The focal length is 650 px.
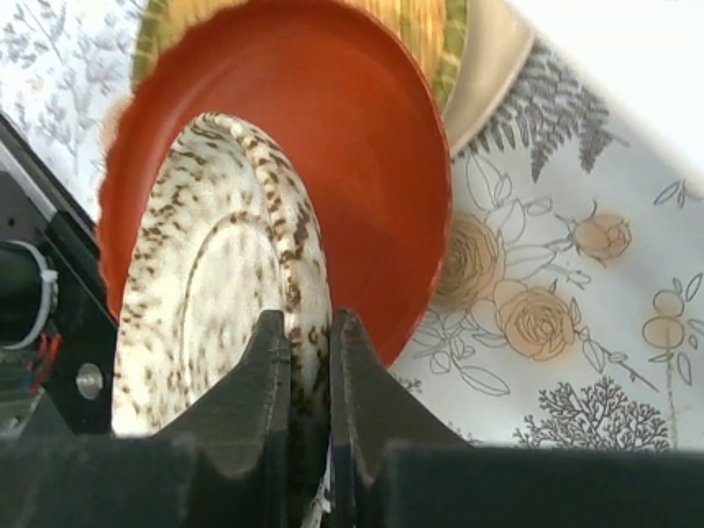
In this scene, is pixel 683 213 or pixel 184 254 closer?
pixel 184 254

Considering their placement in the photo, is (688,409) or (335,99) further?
(335,99)

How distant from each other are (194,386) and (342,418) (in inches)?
4.42

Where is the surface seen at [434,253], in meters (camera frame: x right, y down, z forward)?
(0.027, -0.004, 0.215)

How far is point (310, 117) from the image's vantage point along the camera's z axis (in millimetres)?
263

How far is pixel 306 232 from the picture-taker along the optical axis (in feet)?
0.429

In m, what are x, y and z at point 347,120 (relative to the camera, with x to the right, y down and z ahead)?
(-0.002, -0.057, 0.254)

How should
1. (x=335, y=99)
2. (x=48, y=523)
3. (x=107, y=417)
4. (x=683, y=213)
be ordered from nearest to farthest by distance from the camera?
(x=48, y=523) → (x=683, y=213) → (x=335, y=99) → (x=107, y=417)

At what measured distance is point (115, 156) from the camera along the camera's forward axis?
0.952 feet

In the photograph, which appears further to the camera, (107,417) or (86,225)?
(86,225)

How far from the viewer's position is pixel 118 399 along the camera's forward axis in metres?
0.212

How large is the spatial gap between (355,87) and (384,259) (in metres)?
0.070

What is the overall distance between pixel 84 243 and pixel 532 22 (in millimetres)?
332

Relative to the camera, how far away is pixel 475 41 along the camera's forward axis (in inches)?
10.06

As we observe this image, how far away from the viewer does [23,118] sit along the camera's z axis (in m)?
0.415

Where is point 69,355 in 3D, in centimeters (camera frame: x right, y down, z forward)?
(-16.5, 5.3, 36.9)

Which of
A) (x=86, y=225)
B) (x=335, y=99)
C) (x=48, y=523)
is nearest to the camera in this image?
(x=48, y=523)

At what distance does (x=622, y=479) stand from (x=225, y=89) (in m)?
0.279

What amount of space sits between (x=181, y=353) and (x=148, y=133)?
0.458 ft

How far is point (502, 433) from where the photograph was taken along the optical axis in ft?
0.818

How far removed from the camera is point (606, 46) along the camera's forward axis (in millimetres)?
97

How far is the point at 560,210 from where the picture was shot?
0.244 m

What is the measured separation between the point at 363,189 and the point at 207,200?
0.080m
